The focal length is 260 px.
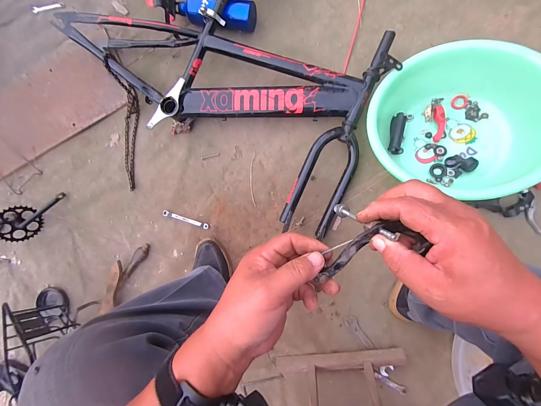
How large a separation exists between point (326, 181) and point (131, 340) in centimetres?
55.5

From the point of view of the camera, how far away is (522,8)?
26.05 inches

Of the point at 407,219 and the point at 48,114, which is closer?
the point at 407,219

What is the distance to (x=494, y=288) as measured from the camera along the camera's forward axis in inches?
6.98

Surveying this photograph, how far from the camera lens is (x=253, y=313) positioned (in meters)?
0.217

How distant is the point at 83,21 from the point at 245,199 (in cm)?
59.5

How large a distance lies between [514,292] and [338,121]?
1.944 feet

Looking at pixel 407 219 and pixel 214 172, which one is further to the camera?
pixel 214 172

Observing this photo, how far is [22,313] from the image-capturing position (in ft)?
2.224

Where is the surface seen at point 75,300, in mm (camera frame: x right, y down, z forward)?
(-590, 295, 785)

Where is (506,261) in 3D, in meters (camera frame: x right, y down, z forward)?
(0.163, 0.040, 0.179)

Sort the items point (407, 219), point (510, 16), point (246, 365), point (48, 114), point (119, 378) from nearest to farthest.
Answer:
point (407, 219)
point (246, 365)
point (119, 378)
point (510, 16)
point (48, 114)

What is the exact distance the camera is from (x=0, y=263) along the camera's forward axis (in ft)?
2.599

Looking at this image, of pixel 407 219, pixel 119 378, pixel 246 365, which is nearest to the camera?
pixel 407 219

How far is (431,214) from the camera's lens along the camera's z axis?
0.197 metres

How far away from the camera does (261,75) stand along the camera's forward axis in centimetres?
72.4

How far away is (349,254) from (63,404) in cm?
30.9

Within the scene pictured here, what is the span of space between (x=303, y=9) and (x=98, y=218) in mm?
846

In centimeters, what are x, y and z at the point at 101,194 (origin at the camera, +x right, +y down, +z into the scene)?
(-50.9, -2.5, 78.2)

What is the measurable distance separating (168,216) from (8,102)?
591mm

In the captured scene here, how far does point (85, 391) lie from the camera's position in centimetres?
25.5

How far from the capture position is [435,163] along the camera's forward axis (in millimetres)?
629
